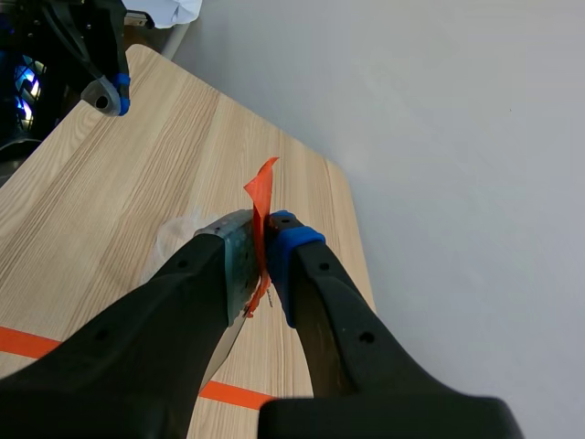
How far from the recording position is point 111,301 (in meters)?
0.39

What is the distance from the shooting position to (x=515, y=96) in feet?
2.46

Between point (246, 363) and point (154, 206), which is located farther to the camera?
point (154, 206)

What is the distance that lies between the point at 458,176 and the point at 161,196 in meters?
0.68

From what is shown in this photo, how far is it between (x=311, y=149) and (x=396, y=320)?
56.6cm

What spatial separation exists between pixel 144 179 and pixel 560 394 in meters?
1.11

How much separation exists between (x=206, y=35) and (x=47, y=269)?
0.89 metres

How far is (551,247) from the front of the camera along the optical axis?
813mm

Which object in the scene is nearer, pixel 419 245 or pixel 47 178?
pixel 47 178

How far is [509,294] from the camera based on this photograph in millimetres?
891

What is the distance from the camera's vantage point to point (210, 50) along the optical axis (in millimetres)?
1050

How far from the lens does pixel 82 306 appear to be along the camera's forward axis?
0.37 meters

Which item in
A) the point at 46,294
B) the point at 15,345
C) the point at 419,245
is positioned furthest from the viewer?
the point at 419,245

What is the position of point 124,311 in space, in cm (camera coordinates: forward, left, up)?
(6.8, 3.3, -1.8)

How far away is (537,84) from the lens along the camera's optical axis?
2.378ft

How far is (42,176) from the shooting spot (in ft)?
1.42

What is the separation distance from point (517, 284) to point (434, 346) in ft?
0.99

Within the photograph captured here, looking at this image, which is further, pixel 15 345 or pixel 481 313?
pixel 481 313

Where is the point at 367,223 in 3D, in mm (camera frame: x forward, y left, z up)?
(1011, -198, -18)

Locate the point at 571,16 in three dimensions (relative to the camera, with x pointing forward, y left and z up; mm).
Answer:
(664, -515, 379)

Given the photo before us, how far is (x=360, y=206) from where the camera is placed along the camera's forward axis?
1.00m

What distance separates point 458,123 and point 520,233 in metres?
0.30

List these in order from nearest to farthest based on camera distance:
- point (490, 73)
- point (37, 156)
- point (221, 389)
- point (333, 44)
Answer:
1. point (221, 389)
2. point (37, 156)
3. point (490, 73)
4. point (333, 44)
